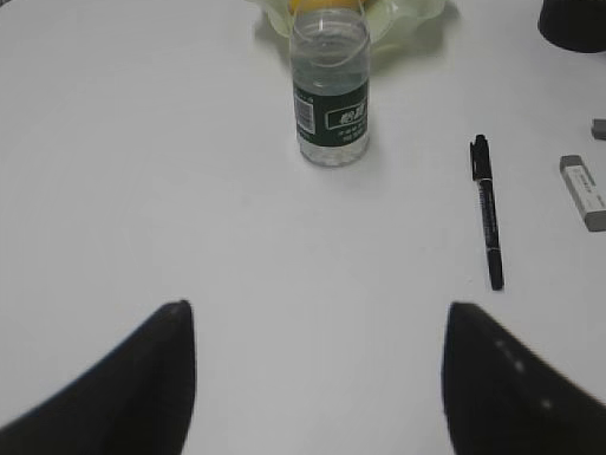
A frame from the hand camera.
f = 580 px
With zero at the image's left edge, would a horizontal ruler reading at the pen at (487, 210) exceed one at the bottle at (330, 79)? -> yes
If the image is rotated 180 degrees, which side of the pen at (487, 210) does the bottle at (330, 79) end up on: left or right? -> right
